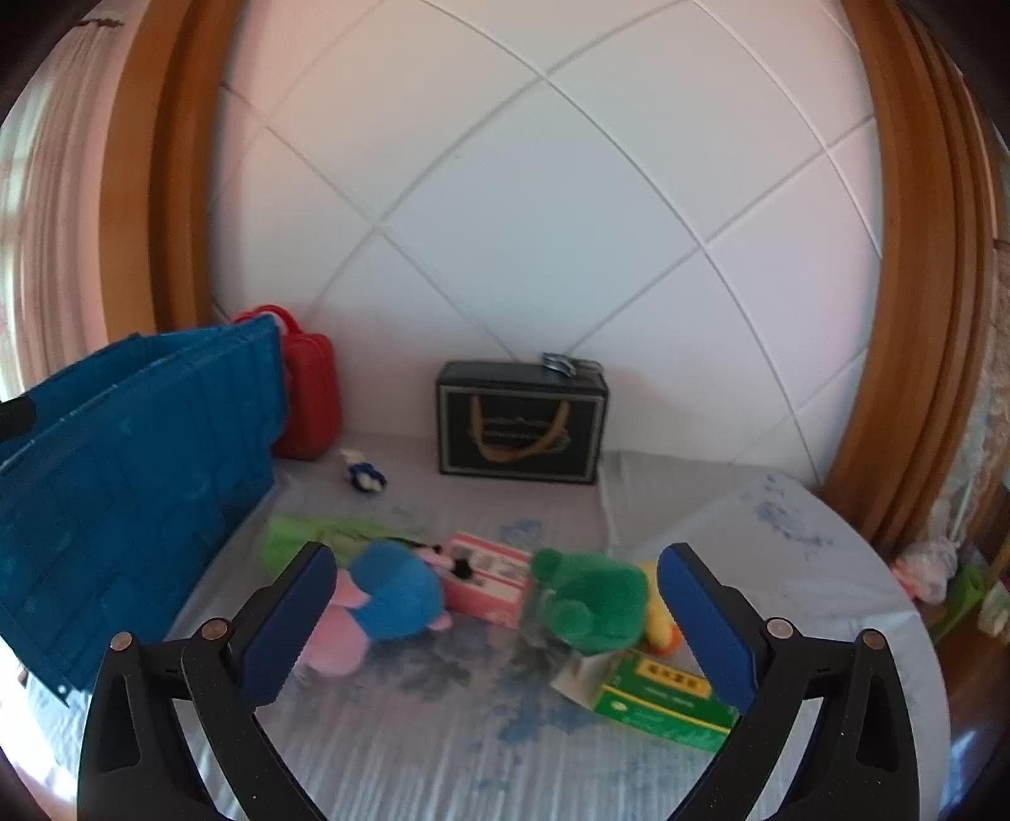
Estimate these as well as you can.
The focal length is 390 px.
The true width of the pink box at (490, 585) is 8.7 centimetres.
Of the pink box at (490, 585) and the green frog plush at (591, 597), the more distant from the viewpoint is the pink box.
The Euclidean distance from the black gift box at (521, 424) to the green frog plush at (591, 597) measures 33.0 centimetres.
